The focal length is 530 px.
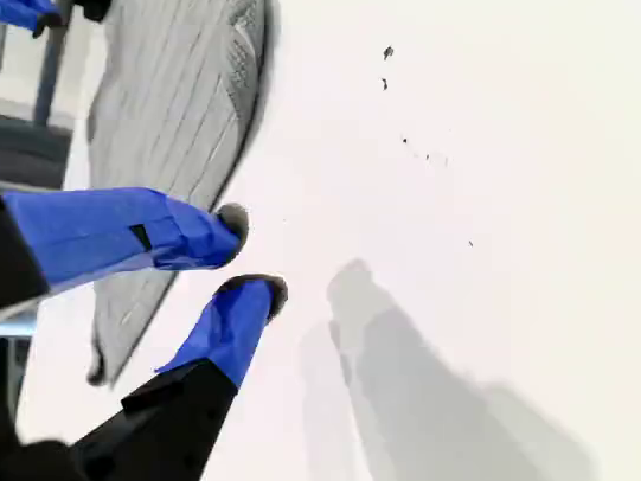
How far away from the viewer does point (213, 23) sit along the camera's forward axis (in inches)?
10.72

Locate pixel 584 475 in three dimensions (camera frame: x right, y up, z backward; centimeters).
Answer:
(4.6, -4.1, -9.5)

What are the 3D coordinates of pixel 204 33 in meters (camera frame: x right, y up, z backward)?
(-0.062, 0.110, -0.283)

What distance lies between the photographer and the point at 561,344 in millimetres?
102

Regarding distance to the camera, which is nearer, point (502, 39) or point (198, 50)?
point (502, 39)

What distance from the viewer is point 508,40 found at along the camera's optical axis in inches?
4.73

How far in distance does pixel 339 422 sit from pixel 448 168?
77 mm

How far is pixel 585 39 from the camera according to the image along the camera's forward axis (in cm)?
10.5

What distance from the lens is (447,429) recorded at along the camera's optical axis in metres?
0.121

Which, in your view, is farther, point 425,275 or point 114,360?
point 114,360

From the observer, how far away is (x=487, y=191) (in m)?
0.120

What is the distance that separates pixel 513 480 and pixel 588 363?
28 mm

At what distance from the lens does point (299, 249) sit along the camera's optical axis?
0.182 m

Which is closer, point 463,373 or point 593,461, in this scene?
point 593,461

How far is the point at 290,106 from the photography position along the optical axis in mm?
198

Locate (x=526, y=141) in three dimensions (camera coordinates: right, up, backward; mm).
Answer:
(43, 21, -113)

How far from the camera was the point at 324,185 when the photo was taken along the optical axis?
0.571 ft

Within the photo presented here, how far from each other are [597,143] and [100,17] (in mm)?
632

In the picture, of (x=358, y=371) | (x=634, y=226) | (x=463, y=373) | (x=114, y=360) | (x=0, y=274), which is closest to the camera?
(x=0, y=274)

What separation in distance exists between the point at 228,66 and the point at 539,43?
0.137 m

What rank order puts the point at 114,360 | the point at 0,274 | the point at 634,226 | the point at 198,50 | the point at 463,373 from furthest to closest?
the point at 114,360 → the point at 198,50 → the point at 463,373 → the point at 634,226 → the point at 0,274

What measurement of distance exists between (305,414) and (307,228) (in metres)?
0.059
